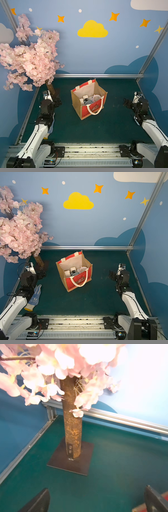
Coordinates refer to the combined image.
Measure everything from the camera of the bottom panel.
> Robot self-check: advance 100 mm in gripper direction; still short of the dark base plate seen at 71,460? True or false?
true
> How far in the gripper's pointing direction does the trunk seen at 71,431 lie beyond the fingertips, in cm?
16.6 cm ahead.
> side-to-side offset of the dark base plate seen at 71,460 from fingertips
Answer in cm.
From here, 9.1 cm left.
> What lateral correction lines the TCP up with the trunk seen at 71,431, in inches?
Just about 2.6 in left.
